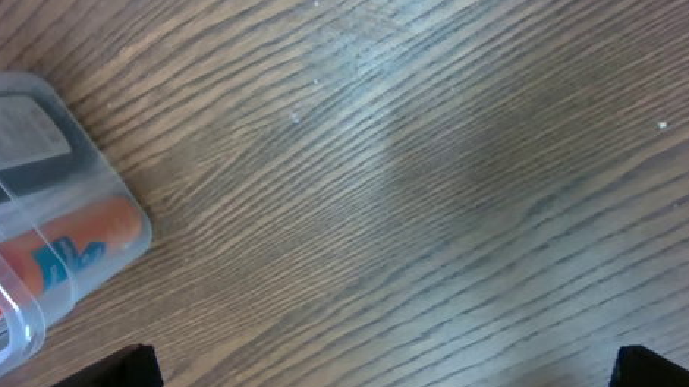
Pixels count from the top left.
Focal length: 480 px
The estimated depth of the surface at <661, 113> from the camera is 20.0 cm.
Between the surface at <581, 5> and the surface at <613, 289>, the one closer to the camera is the surface at <581, 5>.
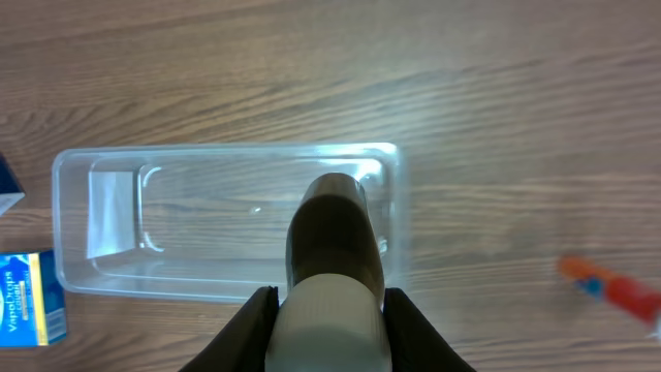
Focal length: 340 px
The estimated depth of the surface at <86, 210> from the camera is 32.7 cm.
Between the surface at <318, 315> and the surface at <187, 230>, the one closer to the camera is the surface at <318, 315>.
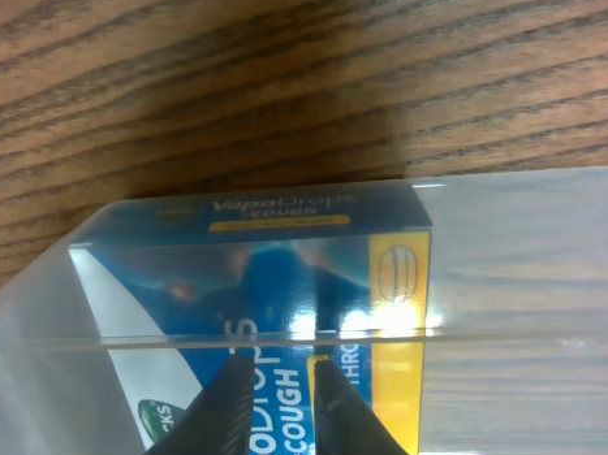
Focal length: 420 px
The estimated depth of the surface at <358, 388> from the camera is 10.7 cm.
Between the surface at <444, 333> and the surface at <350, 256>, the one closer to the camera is the surface at <350, 256>.
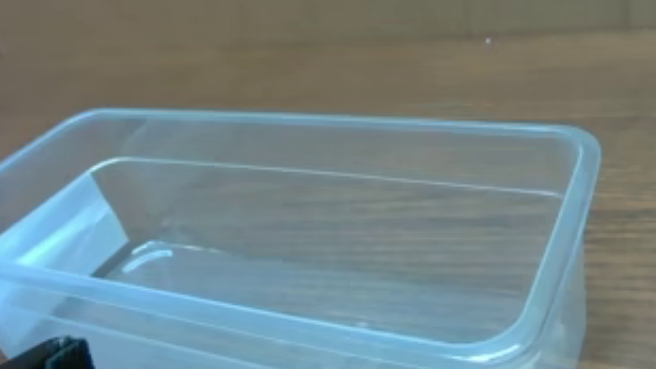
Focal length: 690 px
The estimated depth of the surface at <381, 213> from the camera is 36.4 cm.
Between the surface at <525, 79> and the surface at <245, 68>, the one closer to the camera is the surface at <525, 79>.
